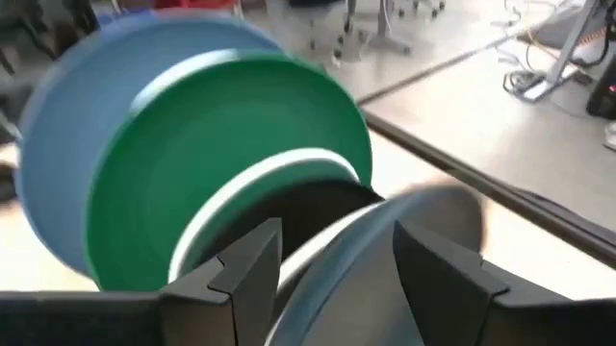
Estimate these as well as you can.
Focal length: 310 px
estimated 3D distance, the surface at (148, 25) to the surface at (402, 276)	225 mm
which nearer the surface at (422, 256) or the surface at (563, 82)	the surface at (422, 256)
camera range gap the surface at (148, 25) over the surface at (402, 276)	117 mm
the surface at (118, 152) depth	188 mm
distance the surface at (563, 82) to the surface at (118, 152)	2945 mm
